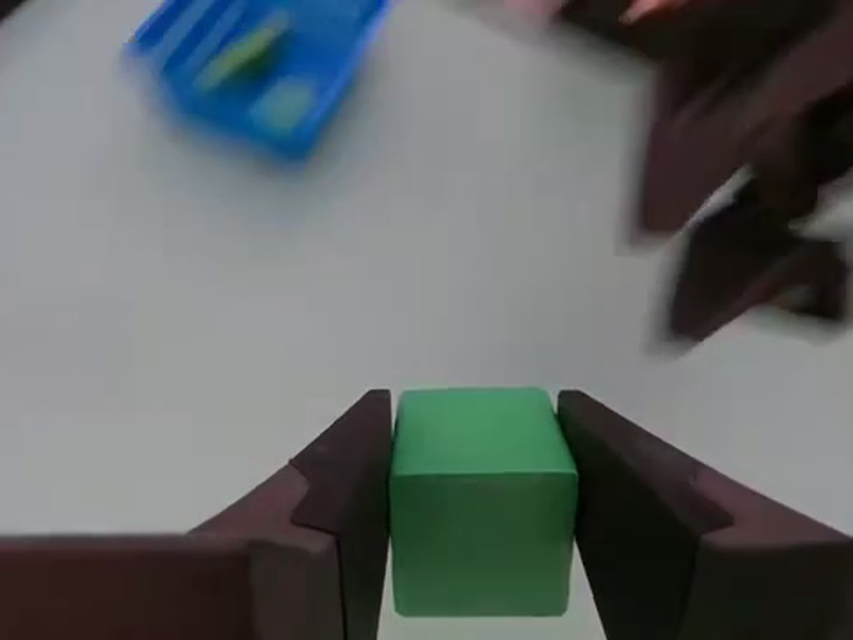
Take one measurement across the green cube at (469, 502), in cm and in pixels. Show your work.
Physical span ≈ 2.8 cm
Opposite edges: (390, 502), (576, 502)
Apparent span = 576 − 390 = 186 px
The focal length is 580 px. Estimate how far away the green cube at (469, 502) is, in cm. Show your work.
Depth = focal length × physical span ÷ apparent span = 580 × 2.8 ÷ 186 = 8.7 cm
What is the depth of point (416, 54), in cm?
41.8
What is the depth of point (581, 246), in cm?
38.4
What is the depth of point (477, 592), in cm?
9.2
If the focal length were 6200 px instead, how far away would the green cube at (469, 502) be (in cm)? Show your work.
Depth = focal length × physical span ÷ apparent span = 6200 × 2.8 ÷ 186 = 93.3 cm
